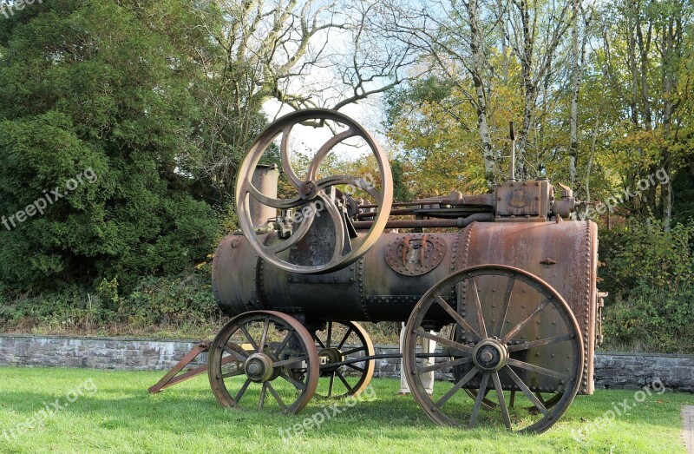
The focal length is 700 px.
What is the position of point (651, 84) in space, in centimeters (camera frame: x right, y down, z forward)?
(655, -306, 1516)

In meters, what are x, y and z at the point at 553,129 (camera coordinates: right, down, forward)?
(4.54, -2.13, 15.45)

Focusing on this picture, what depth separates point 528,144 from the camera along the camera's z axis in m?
14.2

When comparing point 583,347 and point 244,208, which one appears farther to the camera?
point 244,208

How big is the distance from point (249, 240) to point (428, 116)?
440 inches

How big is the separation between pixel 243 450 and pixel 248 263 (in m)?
2.57

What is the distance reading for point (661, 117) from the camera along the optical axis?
15.0 m

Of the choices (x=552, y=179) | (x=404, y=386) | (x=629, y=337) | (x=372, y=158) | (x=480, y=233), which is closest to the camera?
(x=480, y=233)

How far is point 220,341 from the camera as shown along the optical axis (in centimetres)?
729

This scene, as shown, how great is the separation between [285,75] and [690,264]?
1154 centimetres

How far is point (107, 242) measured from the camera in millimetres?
15023

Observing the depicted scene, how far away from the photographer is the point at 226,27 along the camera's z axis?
18.5 metres

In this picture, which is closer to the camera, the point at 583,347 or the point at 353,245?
the point at 583,347

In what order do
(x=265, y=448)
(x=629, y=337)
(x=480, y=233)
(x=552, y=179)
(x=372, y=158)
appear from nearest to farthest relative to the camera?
(x=265, y=448), (x=480, y=233), (x=629, y=337), (x=552, y=179), (x=372, y=158)

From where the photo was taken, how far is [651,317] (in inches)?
474

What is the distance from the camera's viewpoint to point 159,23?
17203 millimetres

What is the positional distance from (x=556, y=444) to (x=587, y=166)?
30.5ft

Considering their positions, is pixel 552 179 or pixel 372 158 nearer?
pixel 552 179

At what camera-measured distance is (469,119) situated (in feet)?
54.4

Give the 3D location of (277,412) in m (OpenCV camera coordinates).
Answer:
(-0.69, 1.83, 6.93)

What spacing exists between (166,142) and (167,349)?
5636 millimetres

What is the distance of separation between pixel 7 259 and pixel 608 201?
1278cm

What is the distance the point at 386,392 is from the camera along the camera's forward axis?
932 centimetres
